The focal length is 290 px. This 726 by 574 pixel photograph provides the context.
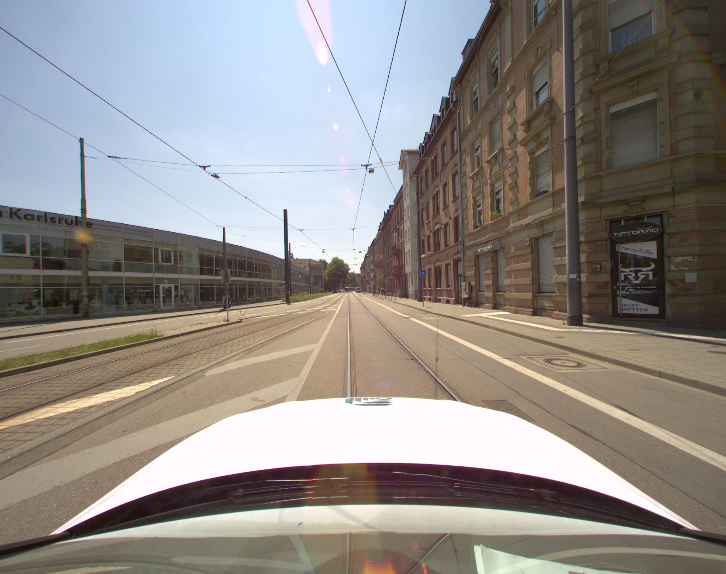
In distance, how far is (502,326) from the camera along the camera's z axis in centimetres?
1007

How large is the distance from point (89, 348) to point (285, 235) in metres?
33.2

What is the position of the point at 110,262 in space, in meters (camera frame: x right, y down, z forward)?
(-19.82, -1.91, 22.80)

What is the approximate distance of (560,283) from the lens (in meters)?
10.9

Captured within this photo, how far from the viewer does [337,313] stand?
18.0 m

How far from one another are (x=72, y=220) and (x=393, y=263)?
40814mm

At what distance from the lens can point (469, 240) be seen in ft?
63.1

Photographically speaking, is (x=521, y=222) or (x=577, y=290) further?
(x=521, y=222)

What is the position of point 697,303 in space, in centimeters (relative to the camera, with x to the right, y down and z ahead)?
(942, 47, 803)

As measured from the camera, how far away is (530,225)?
491 inches

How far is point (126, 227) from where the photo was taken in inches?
919

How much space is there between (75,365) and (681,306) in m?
15.6

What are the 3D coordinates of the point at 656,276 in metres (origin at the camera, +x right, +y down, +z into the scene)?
(8.94, -0.31, 8.72)

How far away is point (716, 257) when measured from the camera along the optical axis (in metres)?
8.05

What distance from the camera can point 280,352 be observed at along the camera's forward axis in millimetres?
7119

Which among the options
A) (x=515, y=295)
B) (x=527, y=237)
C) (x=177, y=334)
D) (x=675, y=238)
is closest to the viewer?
(x=675, y=238)

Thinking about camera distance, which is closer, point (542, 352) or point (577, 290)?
point (542, 352)

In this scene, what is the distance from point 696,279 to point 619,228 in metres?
2.31

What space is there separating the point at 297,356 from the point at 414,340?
11.3 ft

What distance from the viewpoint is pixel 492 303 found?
1633 centimetres

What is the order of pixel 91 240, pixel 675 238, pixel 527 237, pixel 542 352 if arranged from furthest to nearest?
1. pixel 91 240
2. pixel 527 237
3. pixel 675 238
4. pixel 542 352

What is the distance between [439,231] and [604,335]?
19.6 metres

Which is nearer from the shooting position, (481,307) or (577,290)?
(577,290)
